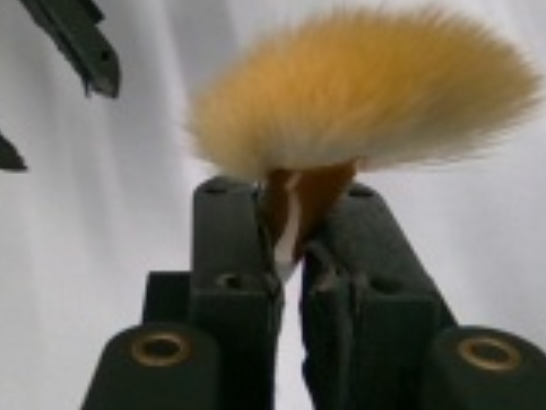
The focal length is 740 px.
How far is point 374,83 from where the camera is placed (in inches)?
3.32

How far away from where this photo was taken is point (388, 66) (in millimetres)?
85

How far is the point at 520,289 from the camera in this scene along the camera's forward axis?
235mm

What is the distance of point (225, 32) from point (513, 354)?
0.218 m

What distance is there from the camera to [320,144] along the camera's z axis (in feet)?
0.286

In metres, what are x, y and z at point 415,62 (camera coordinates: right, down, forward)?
(0.016, -0.016, 0.085)

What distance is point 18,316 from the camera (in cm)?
25.2

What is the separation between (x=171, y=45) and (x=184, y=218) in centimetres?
6.8

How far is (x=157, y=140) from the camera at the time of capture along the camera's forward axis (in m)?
0.263

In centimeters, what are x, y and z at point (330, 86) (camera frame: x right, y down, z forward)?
(0.6, -1.4, 8.5)

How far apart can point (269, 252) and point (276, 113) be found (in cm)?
1.7

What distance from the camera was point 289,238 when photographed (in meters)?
0.096

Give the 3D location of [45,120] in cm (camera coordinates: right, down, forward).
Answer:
(-8.7, -3.2, 27.1)

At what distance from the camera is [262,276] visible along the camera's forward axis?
8.3 cm

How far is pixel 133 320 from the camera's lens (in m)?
0.247

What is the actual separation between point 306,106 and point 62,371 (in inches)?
7.42

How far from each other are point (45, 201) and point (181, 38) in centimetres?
7.9
